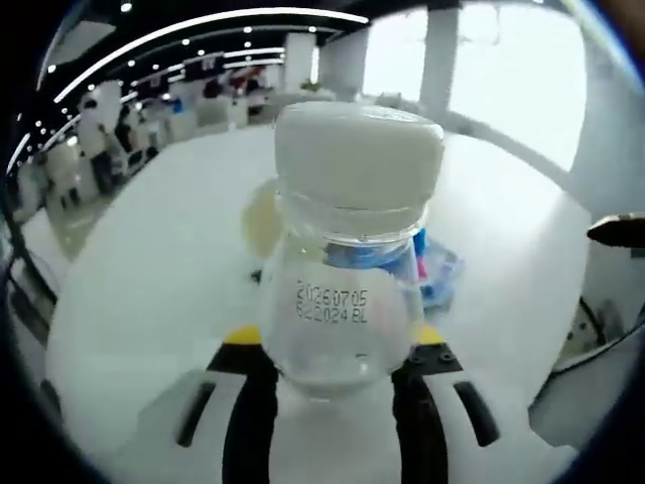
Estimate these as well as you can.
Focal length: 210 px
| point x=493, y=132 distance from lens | 164 cm. |
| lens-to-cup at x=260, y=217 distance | 15 cm. |
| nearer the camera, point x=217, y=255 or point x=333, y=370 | Point x=333, y=370. |
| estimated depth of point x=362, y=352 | 7 cm. |
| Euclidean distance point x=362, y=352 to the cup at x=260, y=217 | 12 cm. |
